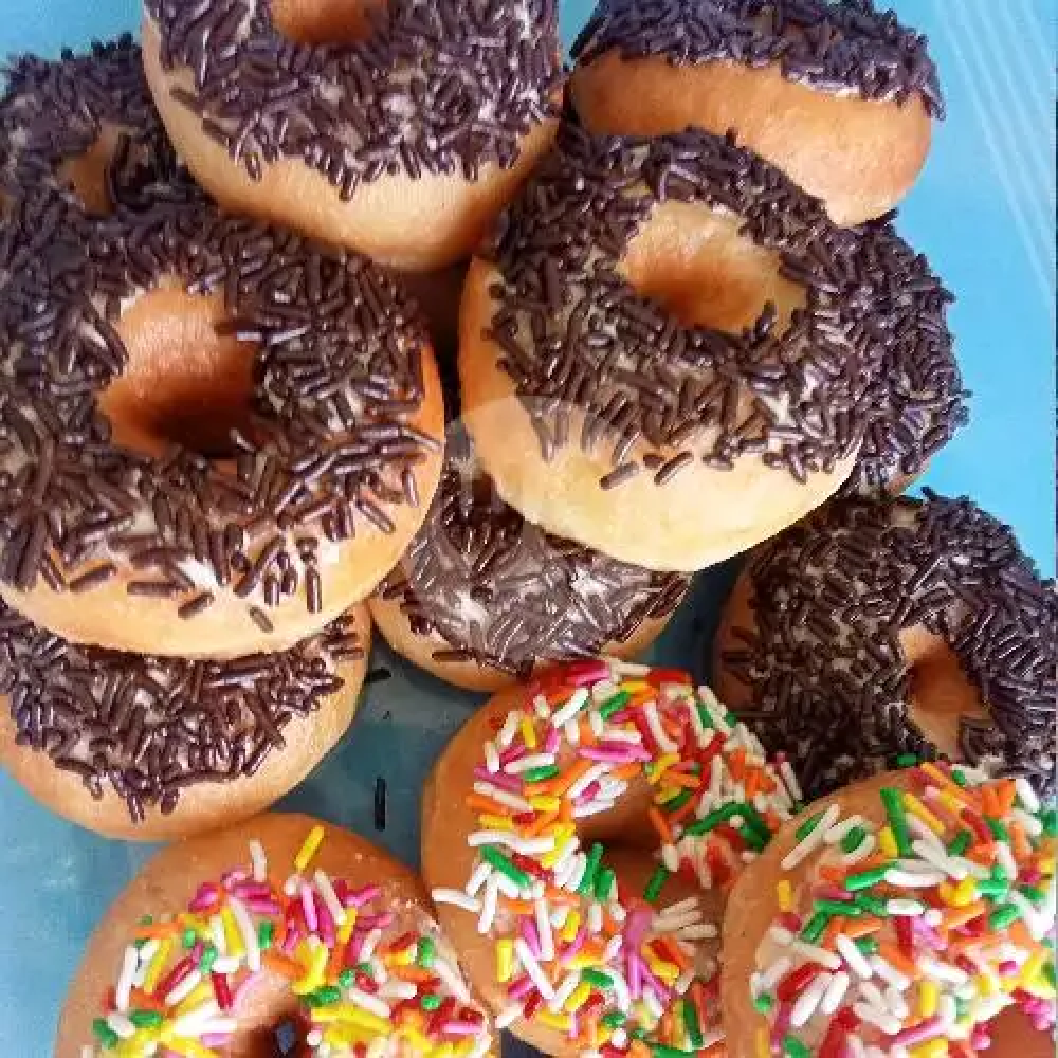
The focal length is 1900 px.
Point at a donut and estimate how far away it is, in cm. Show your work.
Position in the image: (671, 348)
Endpoints: (468, 428), (904, 254)
Size in pixels = √((904 − 468)² + (428 − 254)²) = 469 px
True size ≈ 8.0 cm
Depth = focal length × true size ÷ size in pixels = 1900 × 8.0 ÷ 469 = 32.4 cm
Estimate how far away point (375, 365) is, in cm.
31.8
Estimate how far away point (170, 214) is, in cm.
32.3
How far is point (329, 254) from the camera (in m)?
0.324
